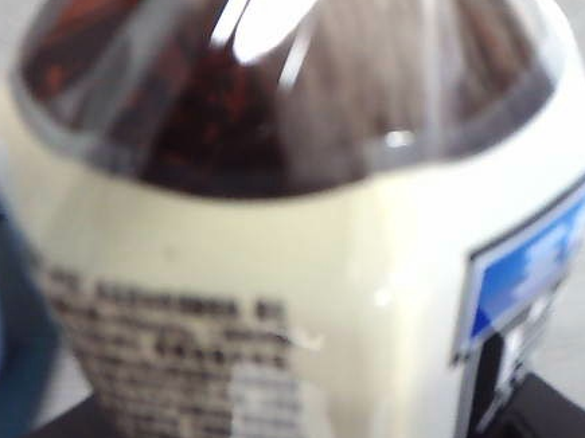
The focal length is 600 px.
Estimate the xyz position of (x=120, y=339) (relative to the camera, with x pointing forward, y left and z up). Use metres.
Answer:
(0.062, 0.017, -0.012)

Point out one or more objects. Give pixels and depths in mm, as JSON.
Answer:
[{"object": "bottle", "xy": [309, 202], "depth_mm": 61}]

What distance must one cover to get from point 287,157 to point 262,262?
5.8cm

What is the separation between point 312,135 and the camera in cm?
11.6

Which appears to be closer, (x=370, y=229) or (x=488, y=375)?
(x=370, y=229)

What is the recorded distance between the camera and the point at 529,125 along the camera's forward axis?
25.3 centimetres

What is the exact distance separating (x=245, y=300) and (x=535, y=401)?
5.5cm

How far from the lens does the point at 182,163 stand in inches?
3.86

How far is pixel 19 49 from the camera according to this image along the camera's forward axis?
1.219 ft

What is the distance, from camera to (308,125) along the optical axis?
11.7cm

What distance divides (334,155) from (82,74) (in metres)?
0.061

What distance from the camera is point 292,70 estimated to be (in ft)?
0.413

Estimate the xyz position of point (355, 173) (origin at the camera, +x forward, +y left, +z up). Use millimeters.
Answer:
(126, -13, 9)

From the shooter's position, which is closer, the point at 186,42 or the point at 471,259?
the point at 471,259

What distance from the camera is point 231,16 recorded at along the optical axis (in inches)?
5.04

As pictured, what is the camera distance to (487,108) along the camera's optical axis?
22.3 cm

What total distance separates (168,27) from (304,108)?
0.034m

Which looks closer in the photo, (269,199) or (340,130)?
(269,199)
